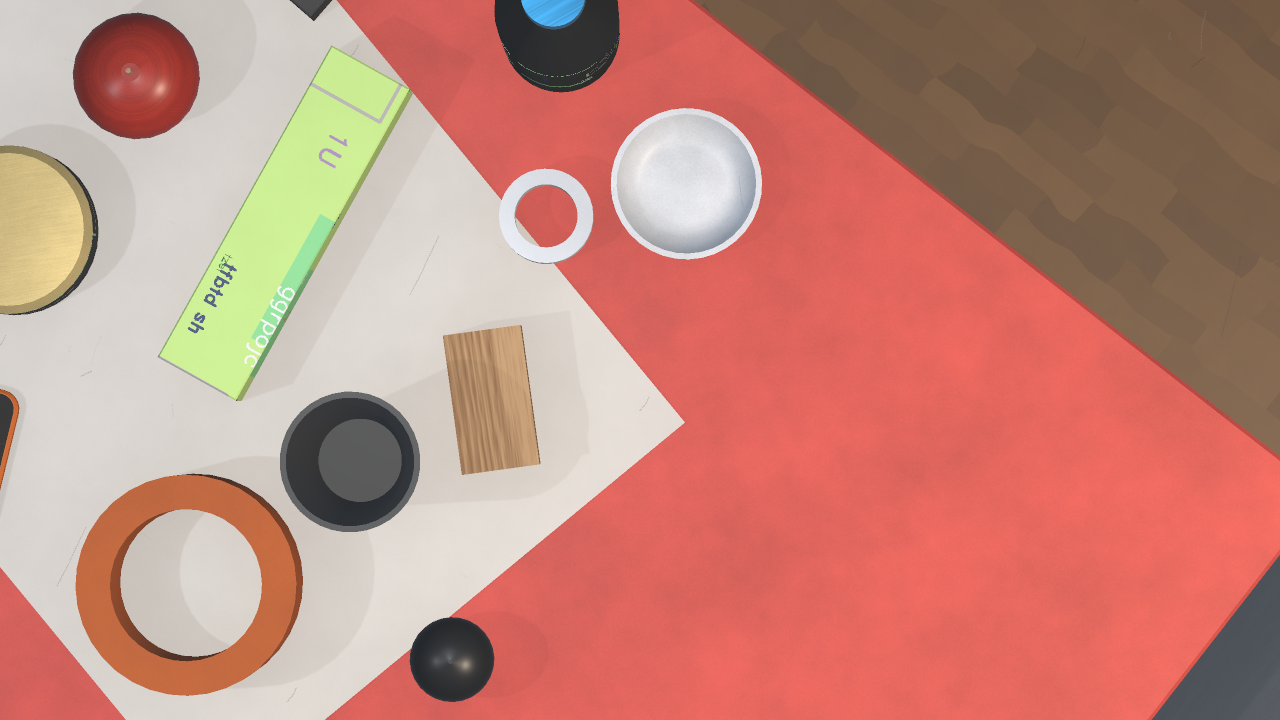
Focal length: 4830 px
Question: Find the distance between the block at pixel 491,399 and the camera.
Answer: 2.44 m

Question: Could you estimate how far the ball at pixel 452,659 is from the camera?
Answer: 2.42 m

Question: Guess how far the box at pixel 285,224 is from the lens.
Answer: 2.43 m

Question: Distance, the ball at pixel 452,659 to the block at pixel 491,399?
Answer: 0.13 m

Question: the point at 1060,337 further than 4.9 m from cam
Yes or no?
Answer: no

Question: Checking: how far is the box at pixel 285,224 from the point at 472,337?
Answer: 0.11 m

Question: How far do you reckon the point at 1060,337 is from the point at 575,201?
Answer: 0.26 m

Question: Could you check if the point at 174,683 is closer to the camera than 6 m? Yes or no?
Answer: yes

